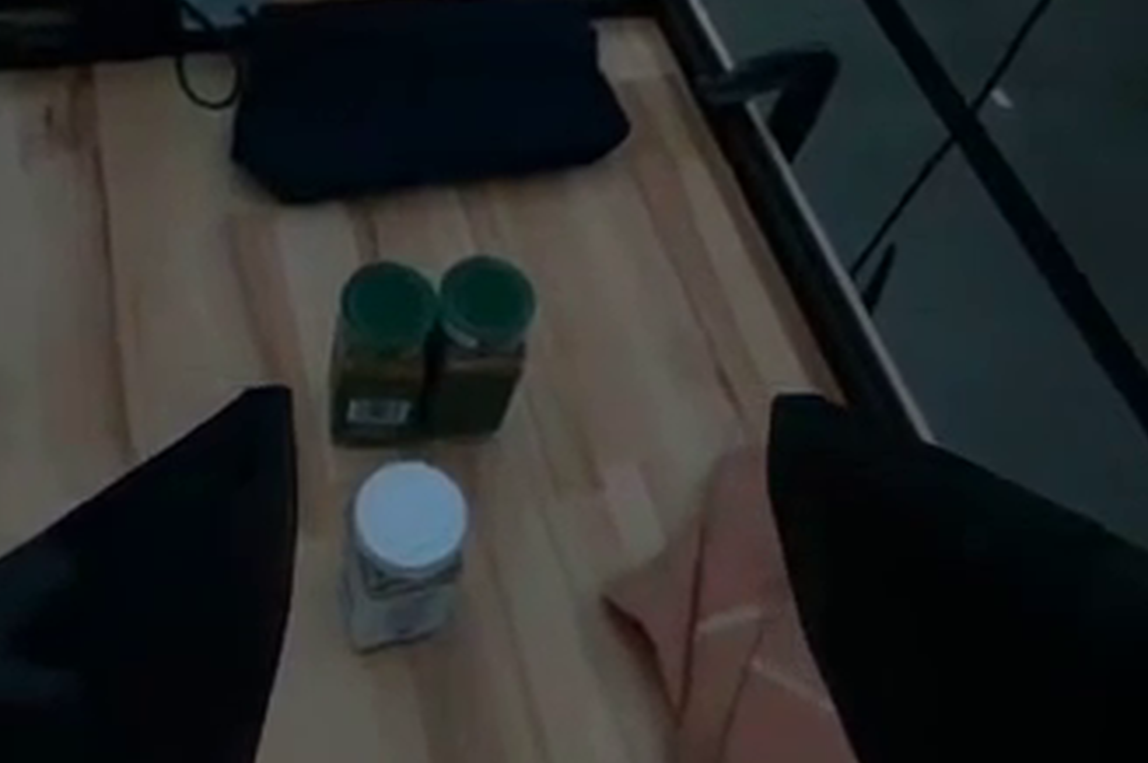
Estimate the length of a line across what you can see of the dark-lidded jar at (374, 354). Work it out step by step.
True size ≈ 4.1 cm
Edges: (333, 348), (423, 361)
Size in pixels = sqrt((423 - 333)^2 + (361 - 348)^2) = 91 px
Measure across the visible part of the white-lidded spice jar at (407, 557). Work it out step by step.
True size ≈ 4.3 cm
Edges: (352, 551), (460, 564)
Size in pixels = sqrt((460 - 352)^2 + (564 - 551)^2) = 109 px
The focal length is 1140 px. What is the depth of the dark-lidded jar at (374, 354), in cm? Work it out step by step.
Depth = focal length * true size / size in pixels = 1140 * 4.1 / 91 = 51.4 cm
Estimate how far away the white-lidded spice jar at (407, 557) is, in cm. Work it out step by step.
Depth = focal length * true size / size in pixels = 1140 * 4.3 / 109 = 45.0 cm
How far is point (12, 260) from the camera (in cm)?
62.8
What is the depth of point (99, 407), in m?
0.58
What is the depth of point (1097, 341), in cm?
178.1
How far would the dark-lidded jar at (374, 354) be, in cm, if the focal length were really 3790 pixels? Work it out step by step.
Depth = focal length * true size / size in pixels = 3790 * 4.1 / 91 = 170.8 cm
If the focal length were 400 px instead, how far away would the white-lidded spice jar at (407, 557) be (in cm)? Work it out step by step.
Depth = focal length * true size / size in pixels = 400 * 4.3 / 109 = 15.8 cm
